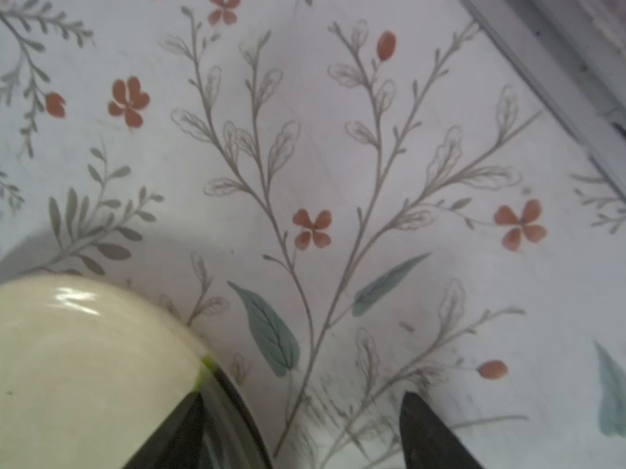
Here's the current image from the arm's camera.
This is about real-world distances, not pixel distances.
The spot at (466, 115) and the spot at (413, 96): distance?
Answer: Roughly 1.7 cm.
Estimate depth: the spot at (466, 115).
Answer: I'd estimate 9.4 cm.
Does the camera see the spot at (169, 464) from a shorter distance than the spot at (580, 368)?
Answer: yes
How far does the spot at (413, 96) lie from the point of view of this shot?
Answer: Roughly 9.6 cm from the viewpoint.
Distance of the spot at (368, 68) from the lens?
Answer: It's roughly 9.7 cm from the lens.
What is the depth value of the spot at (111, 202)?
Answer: About 11.0 cm from the camera.
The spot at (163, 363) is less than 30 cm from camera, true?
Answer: yes
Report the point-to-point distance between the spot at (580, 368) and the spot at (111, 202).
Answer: 16.3 cm or so.
